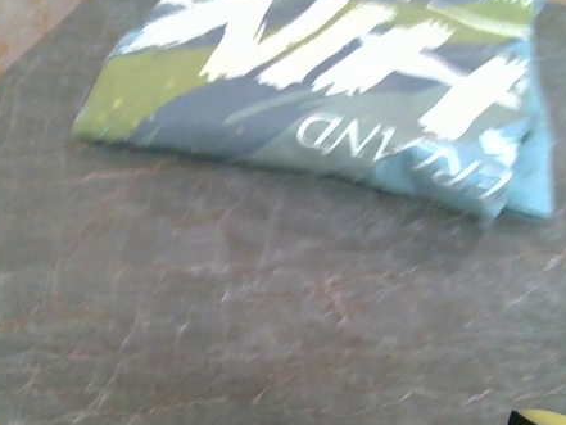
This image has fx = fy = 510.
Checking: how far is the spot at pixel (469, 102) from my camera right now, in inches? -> 9.8
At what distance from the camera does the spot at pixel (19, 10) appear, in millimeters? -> 367
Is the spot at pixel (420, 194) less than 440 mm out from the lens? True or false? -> true
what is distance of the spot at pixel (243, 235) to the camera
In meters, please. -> 0.225
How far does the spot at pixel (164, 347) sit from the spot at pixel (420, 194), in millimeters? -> 130
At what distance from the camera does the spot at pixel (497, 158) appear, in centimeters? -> 22.8
